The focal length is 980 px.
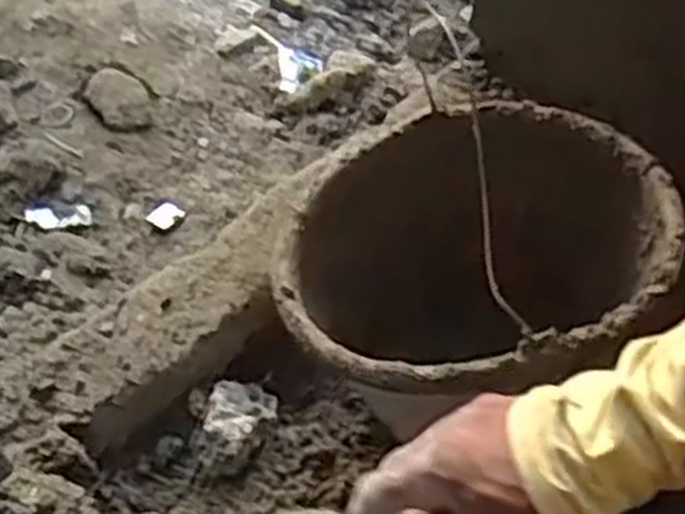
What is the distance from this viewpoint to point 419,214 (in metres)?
0.818

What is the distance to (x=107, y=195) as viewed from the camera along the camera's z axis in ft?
3.159

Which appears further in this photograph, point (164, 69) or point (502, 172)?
point (164, 69)

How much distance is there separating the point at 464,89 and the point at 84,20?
43.6cm

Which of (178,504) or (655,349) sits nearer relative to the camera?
(655,349)

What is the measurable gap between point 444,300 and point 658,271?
0.241 meters

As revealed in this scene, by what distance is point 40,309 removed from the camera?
86.3 cm

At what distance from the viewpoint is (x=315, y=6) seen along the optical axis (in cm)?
121.5

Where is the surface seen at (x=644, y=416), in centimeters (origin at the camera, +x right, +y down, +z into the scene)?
(14.3, 7.6, 45.7)

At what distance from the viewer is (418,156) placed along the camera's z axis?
0.782m

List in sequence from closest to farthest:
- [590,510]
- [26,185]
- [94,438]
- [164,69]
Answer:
[590,510]
[94,438]
[26,185]
[164,69]

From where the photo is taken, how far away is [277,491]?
0.784m

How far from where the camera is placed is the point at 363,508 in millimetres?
503

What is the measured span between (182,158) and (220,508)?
1.279ft

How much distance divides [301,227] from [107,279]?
0.819 feet

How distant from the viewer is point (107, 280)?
896mm

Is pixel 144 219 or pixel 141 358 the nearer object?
pixel 141 358

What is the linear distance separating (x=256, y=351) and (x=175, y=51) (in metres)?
0.414

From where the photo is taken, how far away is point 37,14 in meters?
1.097

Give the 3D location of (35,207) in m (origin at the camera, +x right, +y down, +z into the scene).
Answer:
(-0.291, -0.047, 0.940)

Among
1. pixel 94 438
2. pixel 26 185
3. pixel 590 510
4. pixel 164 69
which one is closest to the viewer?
pixel 590 510

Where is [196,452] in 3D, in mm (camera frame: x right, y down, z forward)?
(-117, 156, 789)

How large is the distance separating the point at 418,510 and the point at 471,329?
389 millimetres
